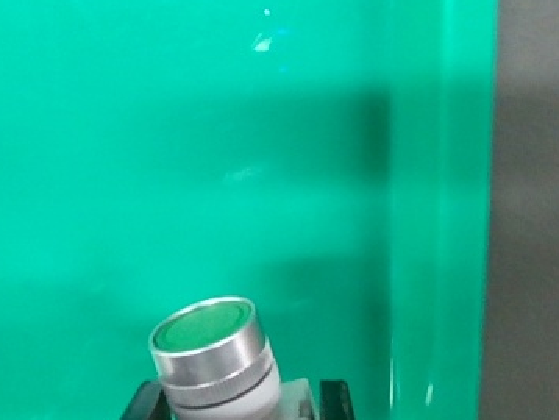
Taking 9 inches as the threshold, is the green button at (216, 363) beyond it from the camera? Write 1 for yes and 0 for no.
0

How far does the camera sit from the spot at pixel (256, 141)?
roughly 7.9 inches

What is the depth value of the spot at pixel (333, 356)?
roughly 8.8 inches

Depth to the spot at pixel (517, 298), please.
roughly 8.4 inches

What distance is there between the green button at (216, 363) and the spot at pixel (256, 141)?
roughly 3.4 inches

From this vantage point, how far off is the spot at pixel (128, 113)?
roughly 7.8 inches

